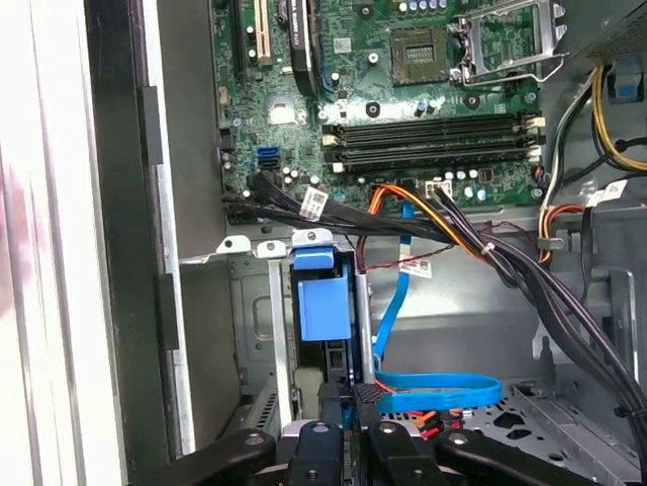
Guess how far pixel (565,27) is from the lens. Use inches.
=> 10.6 inches
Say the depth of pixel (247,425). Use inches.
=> 10.7 inches
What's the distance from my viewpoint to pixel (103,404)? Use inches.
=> 13.6 inches
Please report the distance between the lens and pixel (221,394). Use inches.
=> 10.6 inches
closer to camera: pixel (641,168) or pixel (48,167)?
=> pixel (641,168)
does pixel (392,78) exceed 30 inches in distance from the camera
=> no
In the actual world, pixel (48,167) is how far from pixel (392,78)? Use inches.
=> 11.8 inches
